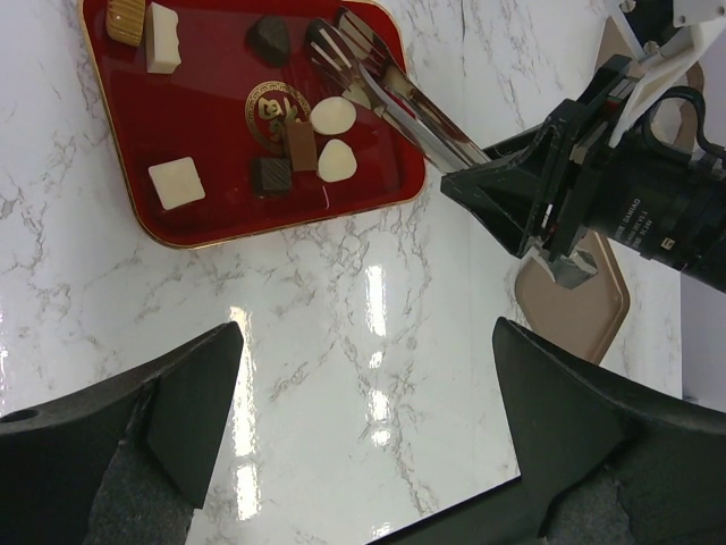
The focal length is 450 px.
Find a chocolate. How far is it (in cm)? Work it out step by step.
Position in the image: (300, 145)
Edge pixels: (298, 119), (304, 171)
Size in pixels = sqrt((304 - 298)^2 + (171 - 119)^2) = 52 px
Physical size ≈ 3.9 cm
Depth = focal length * physical size / size in pixels = 450 * 3.9 / 52 = 33.8 cm
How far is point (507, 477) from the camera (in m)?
0.486
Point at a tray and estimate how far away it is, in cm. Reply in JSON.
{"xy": [386, 170], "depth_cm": 39.2}
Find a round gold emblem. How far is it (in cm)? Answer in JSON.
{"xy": [268, 105], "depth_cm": 33.0}
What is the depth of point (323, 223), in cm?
35.8
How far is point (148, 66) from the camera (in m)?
0.278
